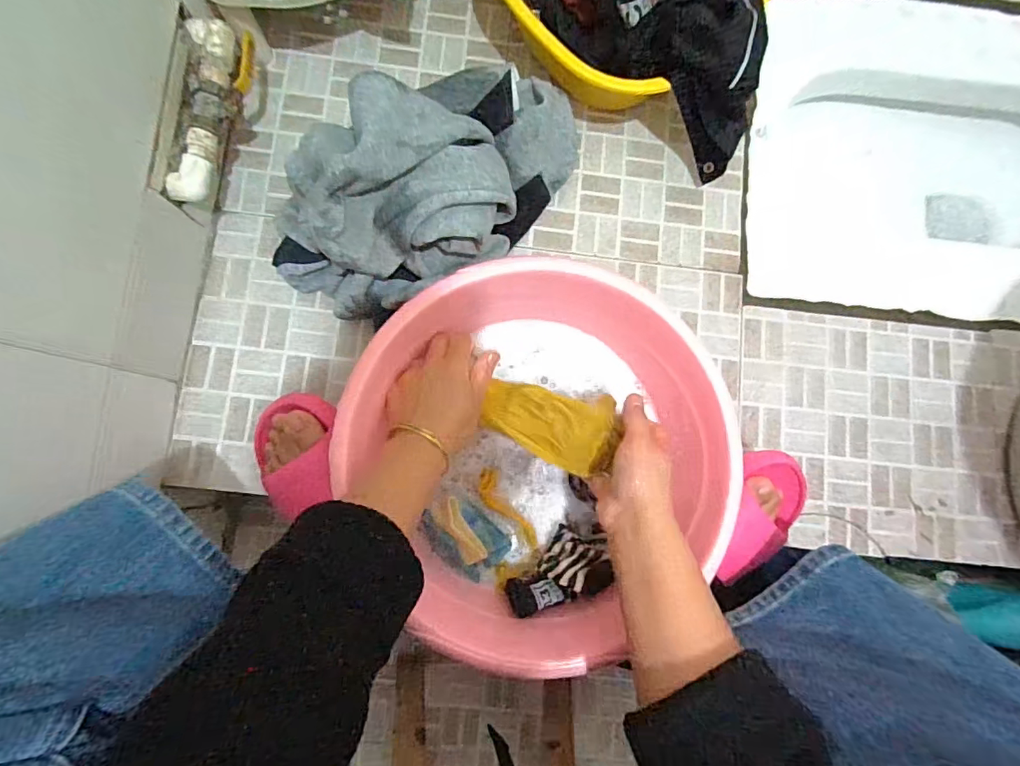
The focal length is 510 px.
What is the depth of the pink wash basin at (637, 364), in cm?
47.5
